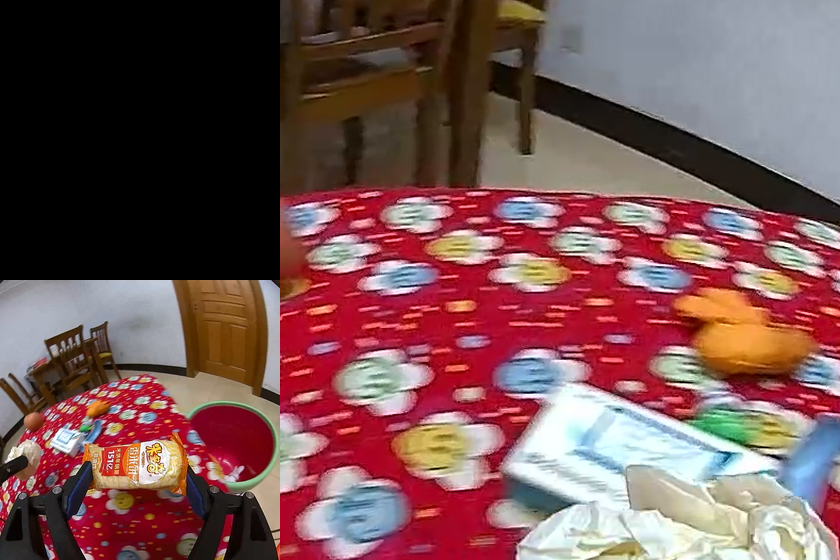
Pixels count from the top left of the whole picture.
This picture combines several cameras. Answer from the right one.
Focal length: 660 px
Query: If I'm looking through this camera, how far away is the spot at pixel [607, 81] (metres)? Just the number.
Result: 2.144
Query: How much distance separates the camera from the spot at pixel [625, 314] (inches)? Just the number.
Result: 13.5
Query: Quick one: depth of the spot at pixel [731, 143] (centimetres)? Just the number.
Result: 190.5
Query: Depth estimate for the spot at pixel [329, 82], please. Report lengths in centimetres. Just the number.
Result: 116.9
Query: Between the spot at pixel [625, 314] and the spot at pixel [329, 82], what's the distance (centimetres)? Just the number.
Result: 104.1
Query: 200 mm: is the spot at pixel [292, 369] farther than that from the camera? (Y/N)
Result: Y
